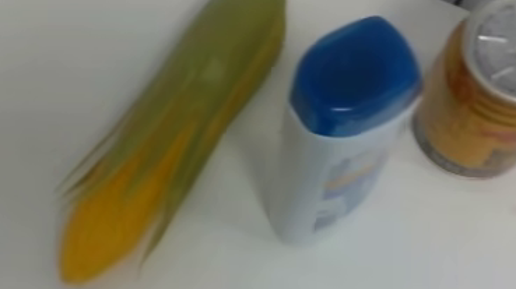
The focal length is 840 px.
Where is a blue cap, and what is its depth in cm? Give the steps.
Location: (358, 74)
Edges: (293, 109), (410, 51)
Size in pixels = √((410 − 293)² + (109 − 51)²) = 131 px
Actual size ≈ 4.5 cm
Depth = focal length × actual size / size in pixels = 840 × 4.5 / 131 = 28.9 cm
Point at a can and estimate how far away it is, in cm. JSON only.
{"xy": [511, 71], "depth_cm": 37.2}
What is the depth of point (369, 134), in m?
0.30
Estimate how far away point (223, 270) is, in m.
0.42
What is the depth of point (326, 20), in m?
0.47
